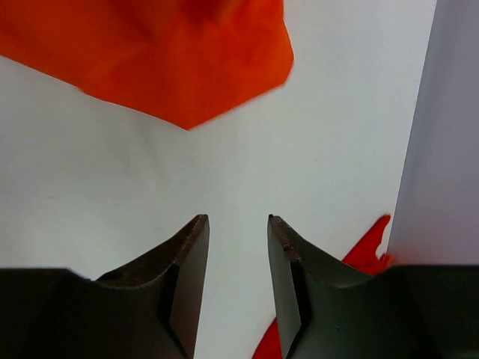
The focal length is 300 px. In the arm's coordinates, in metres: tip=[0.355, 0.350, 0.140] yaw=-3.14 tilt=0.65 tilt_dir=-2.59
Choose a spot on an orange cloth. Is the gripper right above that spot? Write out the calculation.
Orange cloth: at (182, 61)
Going straight down, the gripper lands at: (152, 135)
Gap right in the picture ≈ 0.028 m
Gap up in the picture ≈ 0.058 m
Picture right, in the arm's axes = (cos(yaw), sin(yaw)) = (cos(-3.14), sin(-3.14)) = (-1.000, -0.002)
Picture up, in the arm's axes = (-sin(yaw), cos(yaw)) = (0.002, -1.000)
Move = gap right * picture right + gap up * picture up = 0.028 * (-1.000, -0.002) + 0.058 * (0.002, -1.000) = (-0.028, -0.058) m
New position = tip + move = (0.355, 0.350) + (-0.028, -0.058) = (0.327, 0.292) m
Length of the move = sqrt((-0.028)^2 + (-0.058)^2) = 0.064 m
Lined up (within 0.02 m)? 0.064 >= 0.02, so no
